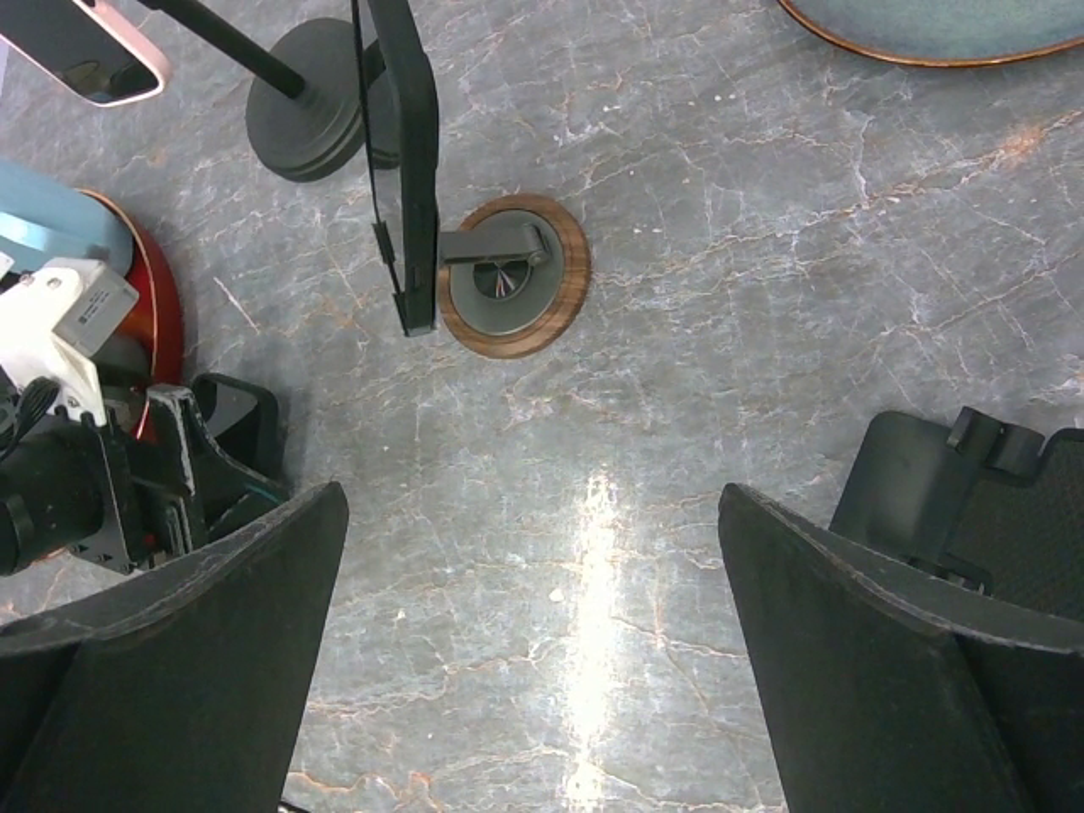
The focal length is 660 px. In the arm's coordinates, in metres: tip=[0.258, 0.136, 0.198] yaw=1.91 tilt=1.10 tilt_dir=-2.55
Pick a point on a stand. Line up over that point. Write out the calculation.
Stand: pixel (302, 117)
Spot straight below the gripper: (704, 512)
Gap right in the image ≈ -0.245 m
Gap up in the image ≈ 0.261 m
Image right, in the arm's axes = (cos(yaw), sin(yaw)) = (cos(1.91), sin(1.91)) = (-0.333, 0.943)
Image up, in the arm's axes = (-sin(yaw), cos(yaw)) = (-0.943, -0.333)
Move = gap right × image right + gap up × image up = -0.245 × (-0.333, 0.943) + 0.261 × (-0.943, -0.333) = (-0.165, -0.318) m
Target = tip + move = (0.258, 0.136) + (-0.165, -0.318) = (0.093, -0.182) m
Length of the move = √((-0.165)² + (-0.318)²) = 0.358 m
Lined up before the move (within 0.02 m)? 0.358 ≥ 0.02, so no
